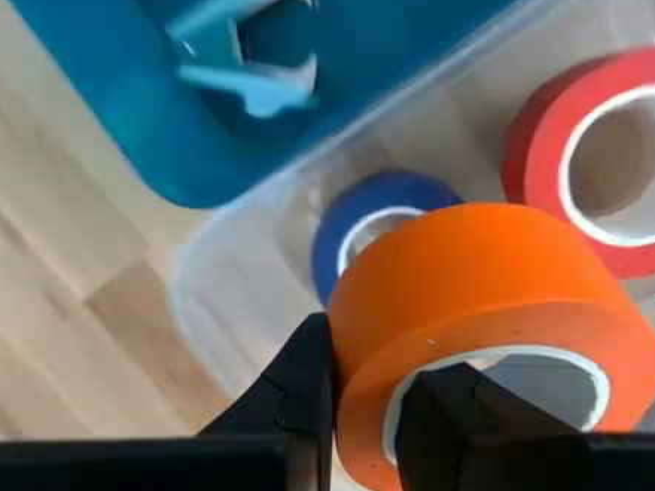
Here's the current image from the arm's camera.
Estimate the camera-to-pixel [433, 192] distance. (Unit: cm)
16.6 centimeters

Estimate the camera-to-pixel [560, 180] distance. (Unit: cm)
13.4 centimeters

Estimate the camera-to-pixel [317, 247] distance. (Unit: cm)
17.3 centimeters

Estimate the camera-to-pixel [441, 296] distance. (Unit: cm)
7.5 centimeters

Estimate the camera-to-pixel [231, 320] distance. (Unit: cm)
21.3 centimeters

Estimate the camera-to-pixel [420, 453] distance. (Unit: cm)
7.6 centimeters

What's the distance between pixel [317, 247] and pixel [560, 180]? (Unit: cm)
8.1 centimeters

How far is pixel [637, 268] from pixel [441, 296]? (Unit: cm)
9.9 centimeters

